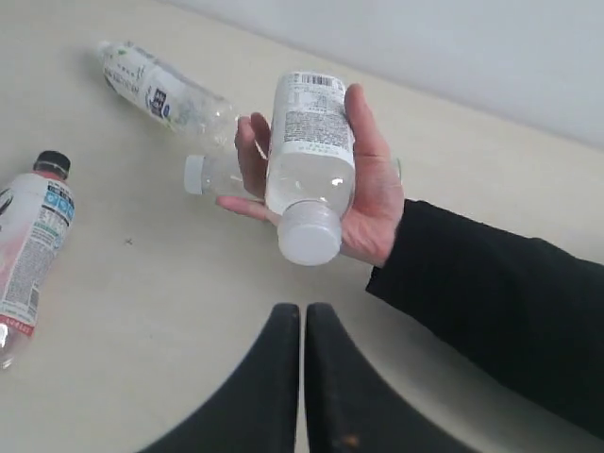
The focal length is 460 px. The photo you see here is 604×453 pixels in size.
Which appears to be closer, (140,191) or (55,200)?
(55,200)

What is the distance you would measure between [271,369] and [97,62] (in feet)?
2.130

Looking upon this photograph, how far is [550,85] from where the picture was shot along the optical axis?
0.590 m

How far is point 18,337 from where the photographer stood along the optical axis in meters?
0.373

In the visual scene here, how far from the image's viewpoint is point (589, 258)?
1.710ft

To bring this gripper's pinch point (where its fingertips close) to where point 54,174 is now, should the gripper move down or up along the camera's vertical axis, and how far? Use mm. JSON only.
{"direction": "up", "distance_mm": 67}

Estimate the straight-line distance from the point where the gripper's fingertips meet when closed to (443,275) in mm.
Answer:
243

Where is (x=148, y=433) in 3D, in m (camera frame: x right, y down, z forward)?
(-0.121, 0.180, 0.375)

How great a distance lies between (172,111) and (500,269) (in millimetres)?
385

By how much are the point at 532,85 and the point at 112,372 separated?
58.0 centimetres

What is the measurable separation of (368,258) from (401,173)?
24.1 cm

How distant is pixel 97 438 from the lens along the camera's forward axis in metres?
0.369

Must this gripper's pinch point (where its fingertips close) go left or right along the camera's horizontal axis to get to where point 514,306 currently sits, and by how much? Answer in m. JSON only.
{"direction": "right", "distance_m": 0.147}

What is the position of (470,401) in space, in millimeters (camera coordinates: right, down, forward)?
(150, 171, 414)

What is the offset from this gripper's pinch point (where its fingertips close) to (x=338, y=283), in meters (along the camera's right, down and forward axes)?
(0.037, 0.043, 0.351)

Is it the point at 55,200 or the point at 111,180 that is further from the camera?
the point at 111,180

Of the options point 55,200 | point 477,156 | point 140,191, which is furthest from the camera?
point 477,156

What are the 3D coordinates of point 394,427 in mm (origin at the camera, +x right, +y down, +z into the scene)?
(13, 31, 66)

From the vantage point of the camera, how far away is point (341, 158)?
0.905ft

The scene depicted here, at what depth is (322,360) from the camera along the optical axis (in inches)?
3.45

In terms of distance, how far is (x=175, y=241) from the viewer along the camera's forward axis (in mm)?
483

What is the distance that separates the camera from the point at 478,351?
0.347m

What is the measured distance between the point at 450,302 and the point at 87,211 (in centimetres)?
37.3

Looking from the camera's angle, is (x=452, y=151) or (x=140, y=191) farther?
(x=452, y=151)

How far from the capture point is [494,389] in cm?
42.3

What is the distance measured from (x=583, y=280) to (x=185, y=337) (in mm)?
323

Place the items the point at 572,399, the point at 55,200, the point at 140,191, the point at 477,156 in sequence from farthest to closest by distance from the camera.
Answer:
the point at 477,156
the point at 140,191
the point at 55,200
the point at 572,399
